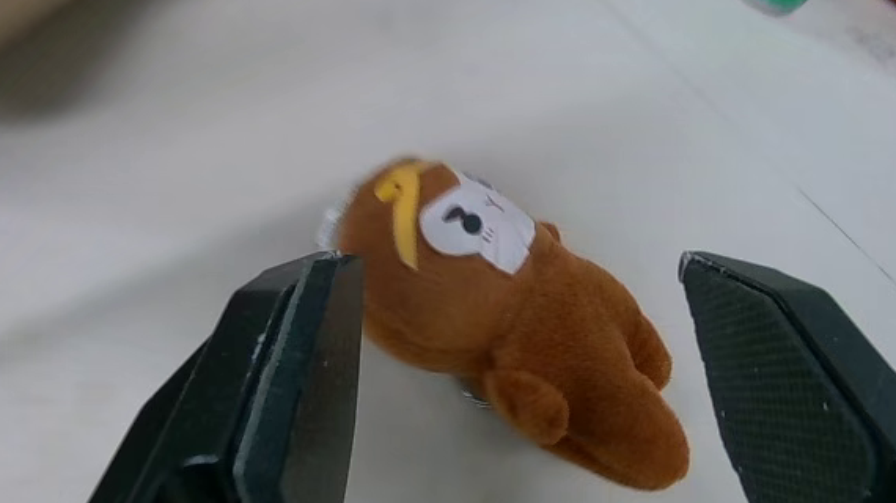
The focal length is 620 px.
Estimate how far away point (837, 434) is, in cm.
6.4
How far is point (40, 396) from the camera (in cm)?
14.0
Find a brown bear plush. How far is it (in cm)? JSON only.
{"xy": [508, 312], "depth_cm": 15.3}
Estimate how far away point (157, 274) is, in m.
0.162
